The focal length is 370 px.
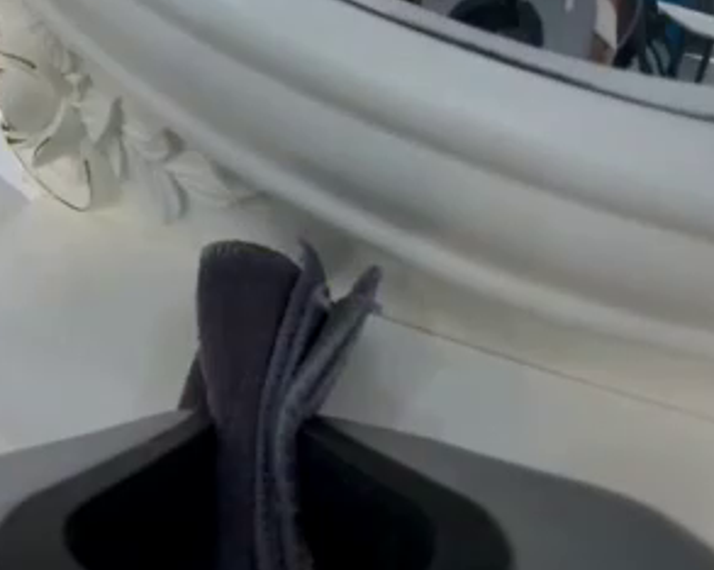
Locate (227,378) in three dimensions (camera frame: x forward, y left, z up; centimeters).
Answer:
(9.8, 3.5, -2.7)

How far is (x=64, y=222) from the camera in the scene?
213mm

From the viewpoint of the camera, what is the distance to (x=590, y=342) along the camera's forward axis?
0.393 ft

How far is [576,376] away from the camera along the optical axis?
5.41 inches

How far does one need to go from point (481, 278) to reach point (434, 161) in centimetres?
3.6

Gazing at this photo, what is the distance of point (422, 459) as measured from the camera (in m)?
0.084

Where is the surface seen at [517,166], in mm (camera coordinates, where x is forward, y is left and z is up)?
(75, -34, 24)

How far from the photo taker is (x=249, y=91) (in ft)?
0.258

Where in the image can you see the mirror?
[500, 130]

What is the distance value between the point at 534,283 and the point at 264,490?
87 millimetres

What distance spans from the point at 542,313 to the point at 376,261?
56 mm

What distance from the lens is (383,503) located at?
73mm

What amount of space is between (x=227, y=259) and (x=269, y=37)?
0.220ft

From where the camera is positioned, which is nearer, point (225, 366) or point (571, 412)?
point (225, 366)

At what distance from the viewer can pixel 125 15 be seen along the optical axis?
2.71 inches

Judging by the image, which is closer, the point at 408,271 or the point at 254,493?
the point at 254,493

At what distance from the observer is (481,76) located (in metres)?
0.077

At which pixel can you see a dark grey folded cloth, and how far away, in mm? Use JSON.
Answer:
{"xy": [249, 313], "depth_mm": 106}

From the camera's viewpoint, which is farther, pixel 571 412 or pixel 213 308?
pixel 571 412
